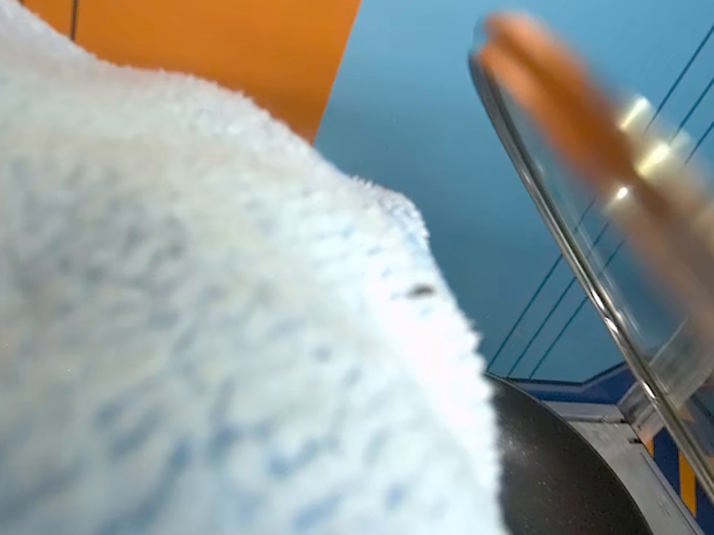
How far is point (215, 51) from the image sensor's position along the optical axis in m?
0.419

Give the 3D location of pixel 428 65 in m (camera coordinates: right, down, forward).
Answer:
(0.057, -0.158, 0.478)

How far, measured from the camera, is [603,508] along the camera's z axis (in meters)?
0.609

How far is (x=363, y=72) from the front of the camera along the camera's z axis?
1.526ft

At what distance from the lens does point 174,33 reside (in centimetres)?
40.2

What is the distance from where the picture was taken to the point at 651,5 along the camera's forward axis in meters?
0.507

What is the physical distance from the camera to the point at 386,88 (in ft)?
1.574

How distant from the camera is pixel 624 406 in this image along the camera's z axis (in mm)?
894

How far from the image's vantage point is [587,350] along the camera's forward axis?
0.808 meters

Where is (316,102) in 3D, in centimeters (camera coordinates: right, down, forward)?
(-3.6, -13.0, 47.0)

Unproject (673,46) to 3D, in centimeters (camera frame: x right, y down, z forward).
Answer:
(27.8, -18.7, 54.0)

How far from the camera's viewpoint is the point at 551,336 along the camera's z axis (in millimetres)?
765
